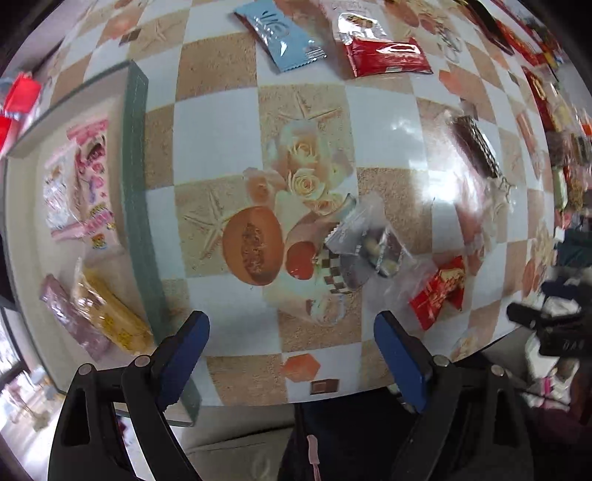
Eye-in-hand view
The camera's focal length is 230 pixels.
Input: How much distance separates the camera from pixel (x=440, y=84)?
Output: approx. 5.3 in
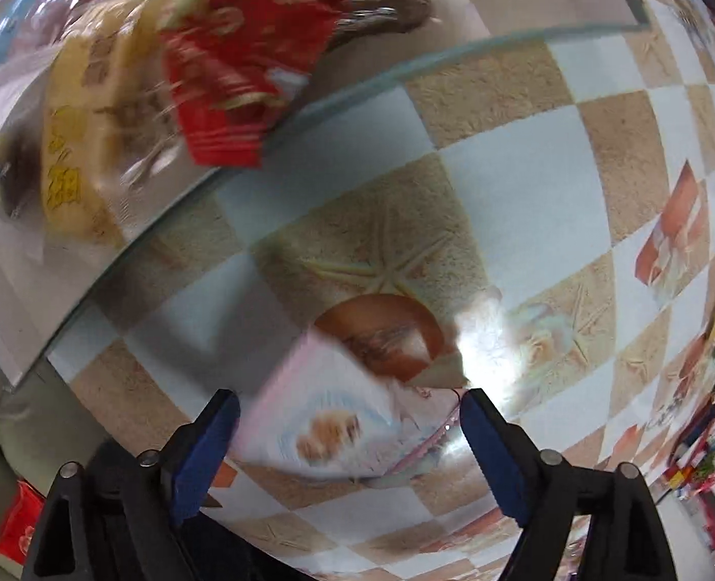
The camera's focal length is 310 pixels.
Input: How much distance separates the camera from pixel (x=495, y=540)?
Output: approx. 8.4 in
